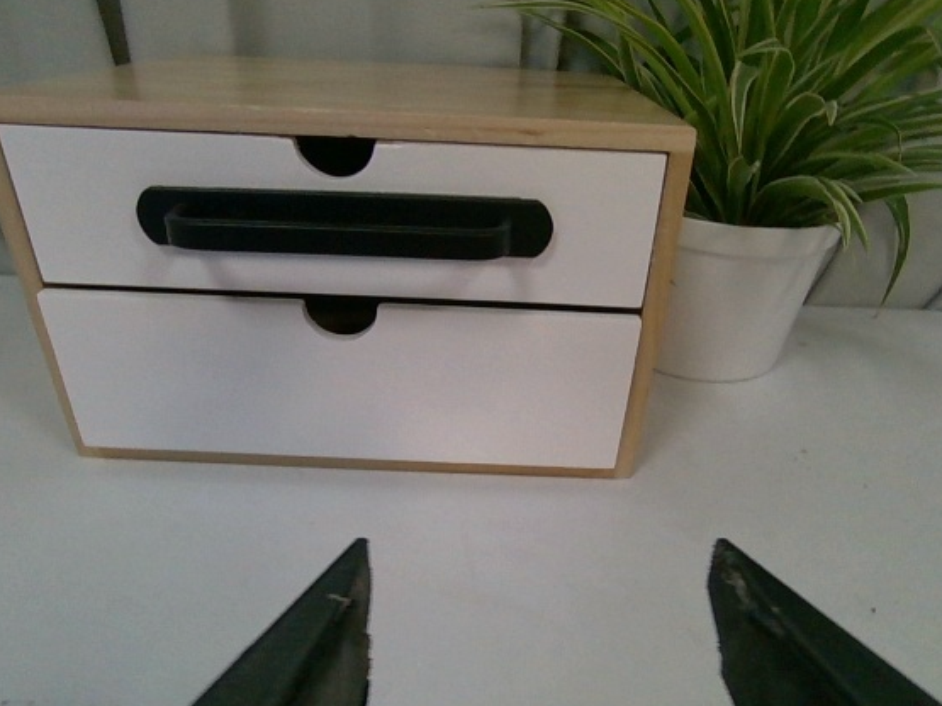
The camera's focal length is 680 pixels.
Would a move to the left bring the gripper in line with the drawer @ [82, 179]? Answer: Yes
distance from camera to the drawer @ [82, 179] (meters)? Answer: 0.33 meters
